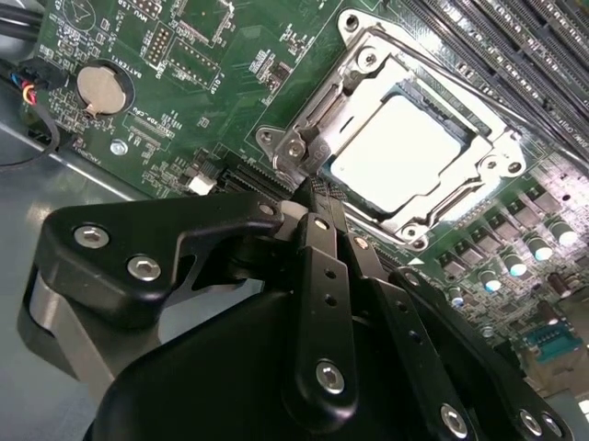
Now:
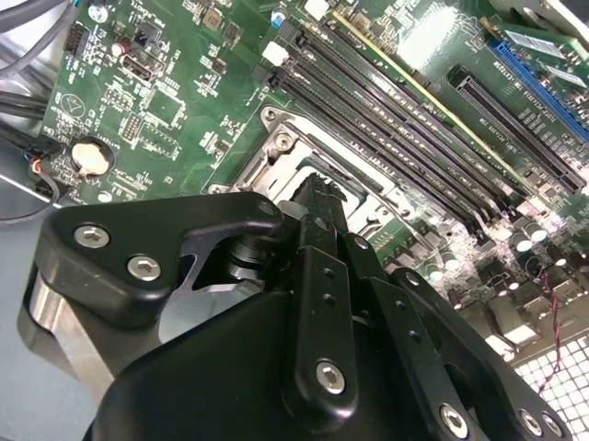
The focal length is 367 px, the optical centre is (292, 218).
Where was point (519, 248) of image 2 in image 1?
out of view
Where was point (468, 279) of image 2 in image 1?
[579, 260]
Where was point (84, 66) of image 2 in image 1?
out of view
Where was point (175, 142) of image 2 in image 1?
[216, 67]
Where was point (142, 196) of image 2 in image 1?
[167, 146]
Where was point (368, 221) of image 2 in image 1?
[465, 179]
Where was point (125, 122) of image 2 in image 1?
[150, 37]
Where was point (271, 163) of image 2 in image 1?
[347, 92]
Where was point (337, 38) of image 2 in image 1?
out of view
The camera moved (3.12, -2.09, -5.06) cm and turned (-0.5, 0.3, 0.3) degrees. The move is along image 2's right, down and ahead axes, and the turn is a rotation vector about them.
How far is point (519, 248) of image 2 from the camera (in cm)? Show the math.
In image 1: out of view, so can't triangulate
Depth ≈ 20.8 cm
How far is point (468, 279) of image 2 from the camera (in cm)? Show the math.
In image 1: (579, 260)
Lens distortion: small
With the camera's turn undone = (579, 260) rotated by (0.5, -0.3, -0.3) degrees = (576, 255)
Shift in x = 576 − 468 = 108 px
Pixels from centre = 576 − 292 = 284 px
Depth = (focal length × move right − pixels from centre × move ahead) ÷ shift = (367 × 3.12 − 284 × (-5.06)) ÷ 108 = (1145.04 − (-1437.04)) ÷ 108 = 2582.08 ÷ 108 = 23.9 cm
